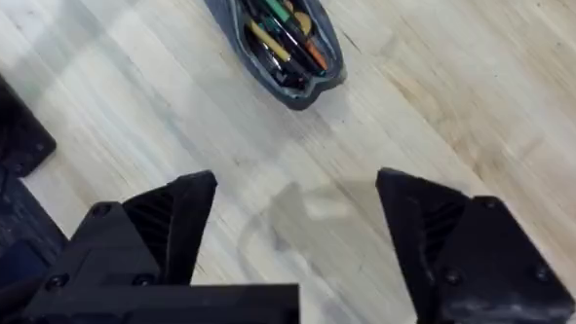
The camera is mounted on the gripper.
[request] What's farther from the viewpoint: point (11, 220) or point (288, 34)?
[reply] point (11, 220)
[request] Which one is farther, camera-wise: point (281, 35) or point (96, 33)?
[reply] point (96, 33)
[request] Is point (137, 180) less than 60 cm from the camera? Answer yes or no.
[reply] yes
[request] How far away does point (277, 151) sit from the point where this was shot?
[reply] 45.1 cm
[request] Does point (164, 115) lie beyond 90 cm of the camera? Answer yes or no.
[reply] no
